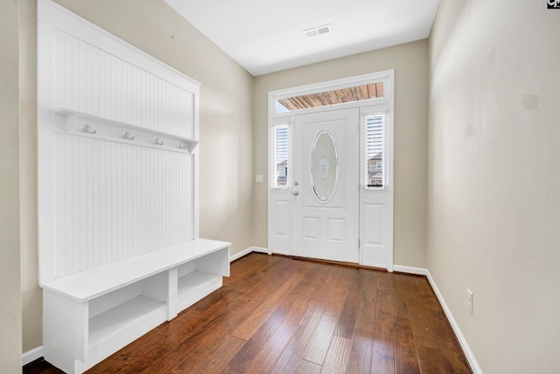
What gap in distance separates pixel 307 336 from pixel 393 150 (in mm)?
2322

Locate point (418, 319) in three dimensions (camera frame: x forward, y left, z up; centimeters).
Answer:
(192, -110, -106)

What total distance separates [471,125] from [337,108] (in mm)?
1938

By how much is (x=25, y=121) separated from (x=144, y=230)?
109cm

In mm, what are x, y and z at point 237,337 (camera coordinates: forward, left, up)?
(1716, 302, -1063)

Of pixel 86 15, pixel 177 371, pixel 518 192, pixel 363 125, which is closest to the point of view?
pixel 518 192

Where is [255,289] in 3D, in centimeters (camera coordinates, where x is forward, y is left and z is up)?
(248, 25, -105)

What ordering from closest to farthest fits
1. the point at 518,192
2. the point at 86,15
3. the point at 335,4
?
the point at 518,192, the point at 86,15, the point at 335,4

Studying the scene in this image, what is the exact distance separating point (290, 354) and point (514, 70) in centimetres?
190

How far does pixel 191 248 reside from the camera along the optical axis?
2.34m

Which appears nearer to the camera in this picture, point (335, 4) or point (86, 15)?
point (86, 15)

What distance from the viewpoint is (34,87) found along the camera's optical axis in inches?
59.0

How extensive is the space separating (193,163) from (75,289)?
1.56 metres

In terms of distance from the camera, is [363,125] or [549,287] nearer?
[549,287]

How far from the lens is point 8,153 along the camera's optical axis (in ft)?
3.42

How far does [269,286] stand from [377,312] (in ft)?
3.54

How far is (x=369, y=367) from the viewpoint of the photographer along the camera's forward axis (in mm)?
1428

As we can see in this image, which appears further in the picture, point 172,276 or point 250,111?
point 250,111

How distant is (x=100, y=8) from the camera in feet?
6.07

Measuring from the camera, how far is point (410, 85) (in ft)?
9.61

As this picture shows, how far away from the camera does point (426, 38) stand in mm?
2858

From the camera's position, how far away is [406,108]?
295 centimetres

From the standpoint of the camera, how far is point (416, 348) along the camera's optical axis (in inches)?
62.4
